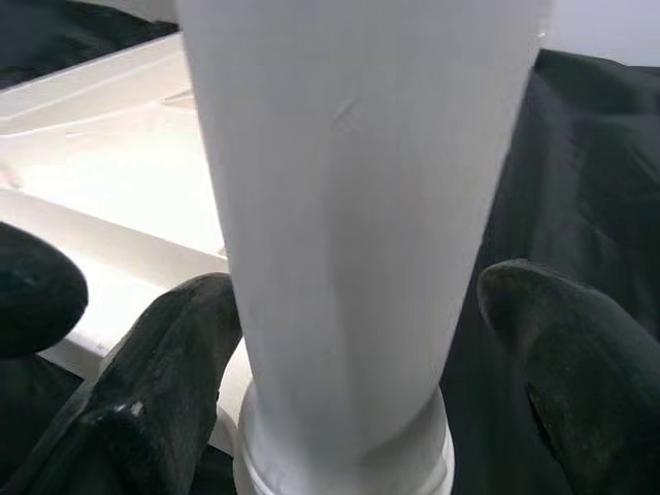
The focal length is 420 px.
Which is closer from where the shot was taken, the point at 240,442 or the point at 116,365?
the point at 116,365

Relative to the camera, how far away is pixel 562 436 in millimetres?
68

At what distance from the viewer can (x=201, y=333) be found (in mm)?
74

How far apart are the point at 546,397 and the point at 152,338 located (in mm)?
67

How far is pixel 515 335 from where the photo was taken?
0.08 m

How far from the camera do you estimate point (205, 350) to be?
0.242 feet

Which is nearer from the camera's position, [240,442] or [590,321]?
[590,321]

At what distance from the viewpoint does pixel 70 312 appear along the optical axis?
0.224ft

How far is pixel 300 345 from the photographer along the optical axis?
0.07 meters

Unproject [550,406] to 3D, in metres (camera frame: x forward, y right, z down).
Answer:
(0.070, 0.037, 0.028)

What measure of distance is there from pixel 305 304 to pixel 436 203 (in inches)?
0.92

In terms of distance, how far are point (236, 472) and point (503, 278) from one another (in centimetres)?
7.6

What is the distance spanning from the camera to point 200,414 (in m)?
0.07

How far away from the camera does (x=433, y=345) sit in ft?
0.23

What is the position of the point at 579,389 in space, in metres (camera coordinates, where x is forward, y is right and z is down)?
(0.065, 0.039, 0.023)

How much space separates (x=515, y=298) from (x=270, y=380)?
0.170 feet

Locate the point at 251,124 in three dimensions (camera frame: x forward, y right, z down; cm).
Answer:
(5.3, -1.0, -1.5)

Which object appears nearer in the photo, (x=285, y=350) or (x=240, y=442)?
(x=285, y=350)

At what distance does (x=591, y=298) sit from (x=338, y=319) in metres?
0.05

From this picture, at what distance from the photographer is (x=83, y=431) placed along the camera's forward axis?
54mm

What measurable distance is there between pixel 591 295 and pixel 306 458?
0.06 m
